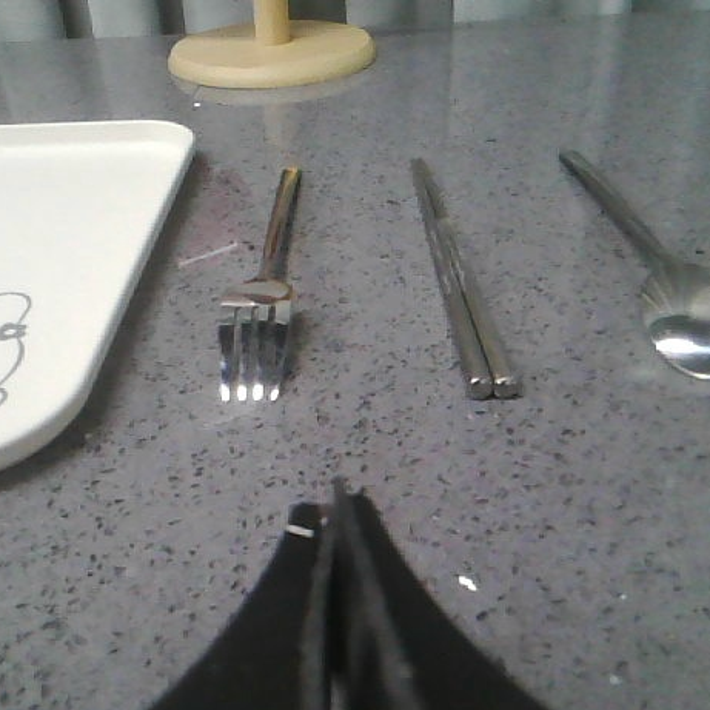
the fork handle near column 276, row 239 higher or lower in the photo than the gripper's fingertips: higher
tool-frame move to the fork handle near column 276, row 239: 2.3 centimetres to the left; 0.7 centimetres up; 20.2 centimetres forward
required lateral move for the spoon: right
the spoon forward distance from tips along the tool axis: 13.3 centimetres
